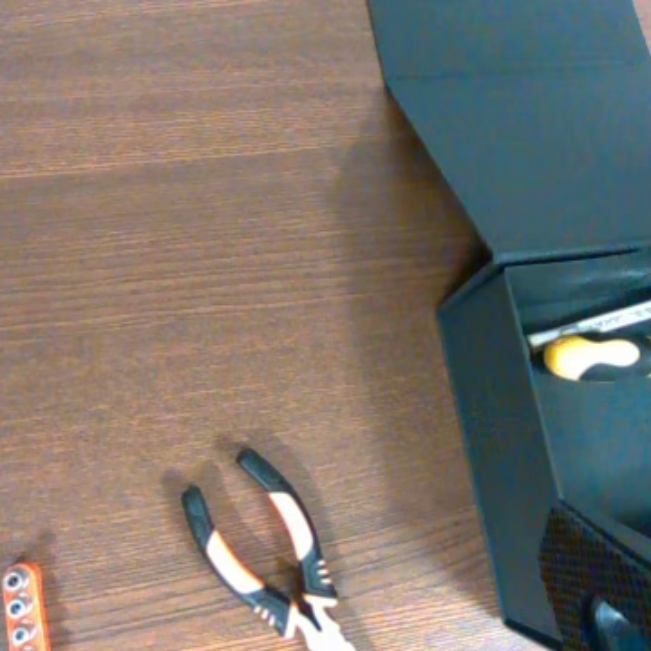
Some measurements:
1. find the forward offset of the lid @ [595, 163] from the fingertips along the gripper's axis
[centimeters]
28 cm.
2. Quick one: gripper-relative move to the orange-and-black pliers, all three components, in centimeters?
Right: 1 cm, down: 19 cm and forward: 13 cm.
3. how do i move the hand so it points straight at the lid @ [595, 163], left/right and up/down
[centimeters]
Right: 19 cm and up: 1 cm.
